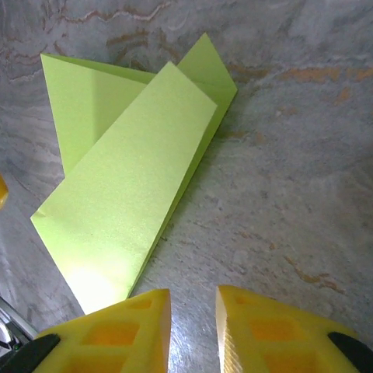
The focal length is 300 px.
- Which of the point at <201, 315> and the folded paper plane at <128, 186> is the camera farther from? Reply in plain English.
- Of the point at <201, 315> and the folded paper plane at <128, 186>, the one with the larger depth is the point at <201, 315>.
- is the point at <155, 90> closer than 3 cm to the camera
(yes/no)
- no
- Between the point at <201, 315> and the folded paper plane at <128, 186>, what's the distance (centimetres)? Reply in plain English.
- distance from the point at <201, 315> to the folded paper plane at <128, 186> is roughly 6.3 cm
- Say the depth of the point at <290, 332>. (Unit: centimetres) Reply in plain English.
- The camera is separated from the point at <290, 332> by 7.0 cm.
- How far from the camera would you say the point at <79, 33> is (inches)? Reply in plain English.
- Seen from the camera, the point at <79, 33> lies at a depth of 4.6 in.
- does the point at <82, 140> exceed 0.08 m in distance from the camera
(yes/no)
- yes
